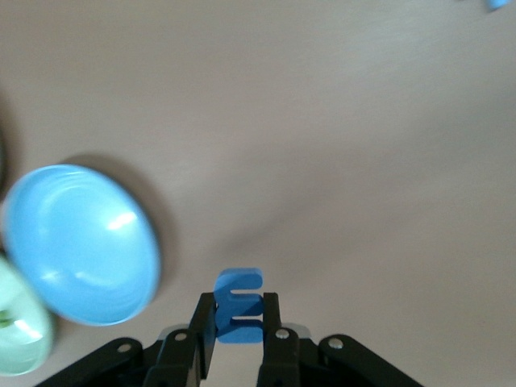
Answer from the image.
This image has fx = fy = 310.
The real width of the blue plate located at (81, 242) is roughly 18.9cm.
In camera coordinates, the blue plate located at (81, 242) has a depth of 34.7cm.
